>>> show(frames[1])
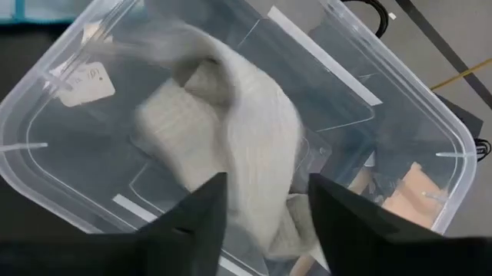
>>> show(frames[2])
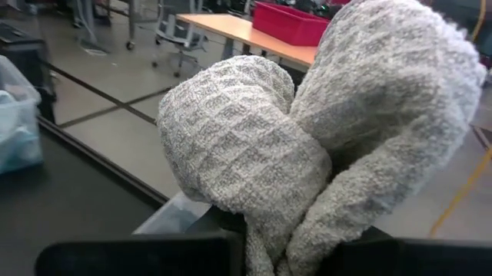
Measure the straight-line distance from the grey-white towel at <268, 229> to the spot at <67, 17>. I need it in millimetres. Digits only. 5587
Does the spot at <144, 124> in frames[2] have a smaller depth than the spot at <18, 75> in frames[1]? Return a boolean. False
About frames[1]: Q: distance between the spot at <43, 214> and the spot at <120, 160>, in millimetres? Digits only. 89
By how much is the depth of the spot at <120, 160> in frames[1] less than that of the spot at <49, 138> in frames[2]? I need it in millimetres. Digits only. 321
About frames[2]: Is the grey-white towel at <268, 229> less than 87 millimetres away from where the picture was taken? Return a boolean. True
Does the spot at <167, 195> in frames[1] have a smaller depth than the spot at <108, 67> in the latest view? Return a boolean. True
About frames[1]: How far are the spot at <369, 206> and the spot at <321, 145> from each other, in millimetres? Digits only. 241
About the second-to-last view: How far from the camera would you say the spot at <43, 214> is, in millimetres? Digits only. 246
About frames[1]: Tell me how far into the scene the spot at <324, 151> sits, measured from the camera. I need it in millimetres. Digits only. 309
